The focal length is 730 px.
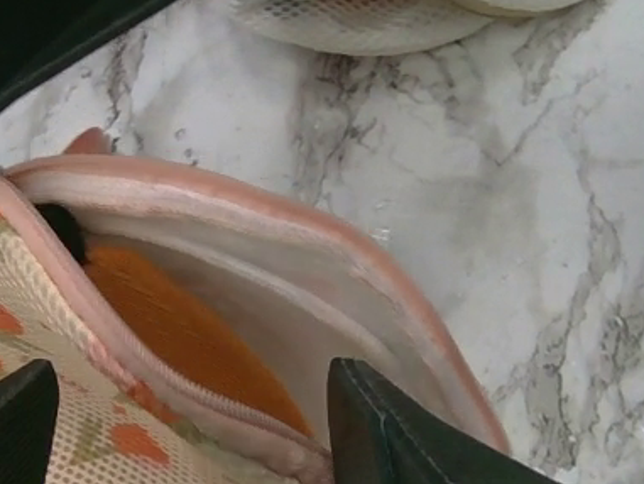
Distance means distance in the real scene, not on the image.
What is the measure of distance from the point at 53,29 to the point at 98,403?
0.266 feet

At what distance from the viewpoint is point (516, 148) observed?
0.336 m

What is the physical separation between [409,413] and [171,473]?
5.9cm

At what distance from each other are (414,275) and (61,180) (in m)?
0.190

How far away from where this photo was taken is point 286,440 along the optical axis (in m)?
0.147

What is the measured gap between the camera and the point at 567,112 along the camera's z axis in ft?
1.110

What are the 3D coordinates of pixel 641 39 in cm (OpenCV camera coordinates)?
(13.8, -8.8, 34.6)

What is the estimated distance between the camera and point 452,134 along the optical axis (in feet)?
1.126

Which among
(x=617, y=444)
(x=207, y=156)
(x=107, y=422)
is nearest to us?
(x=107, y=422)

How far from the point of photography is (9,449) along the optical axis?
105 millimetres

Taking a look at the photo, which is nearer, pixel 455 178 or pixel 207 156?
pixel 455 178

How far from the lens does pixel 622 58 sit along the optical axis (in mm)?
343

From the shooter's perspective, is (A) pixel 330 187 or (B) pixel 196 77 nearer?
(A) pixel 330 187

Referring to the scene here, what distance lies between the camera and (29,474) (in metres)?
0.115

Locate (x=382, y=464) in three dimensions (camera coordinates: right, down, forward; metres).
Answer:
(0.008, 0.030, 0.100)

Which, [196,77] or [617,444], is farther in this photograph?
[196,77]

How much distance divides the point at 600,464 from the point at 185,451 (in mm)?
196

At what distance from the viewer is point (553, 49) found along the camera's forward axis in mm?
350

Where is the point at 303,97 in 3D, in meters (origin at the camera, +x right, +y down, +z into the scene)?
(-0.010, -0.070, 0.362)

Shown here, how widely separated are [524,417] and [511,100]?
0.140 metres

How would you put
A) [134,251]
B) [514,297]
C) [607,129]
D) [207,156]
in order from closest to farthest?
[134,251]
[514,297]
[607,129]
[207,156]

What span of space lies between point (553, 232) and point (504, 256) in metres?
0.022

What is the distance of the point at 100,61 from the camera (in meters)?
0.390
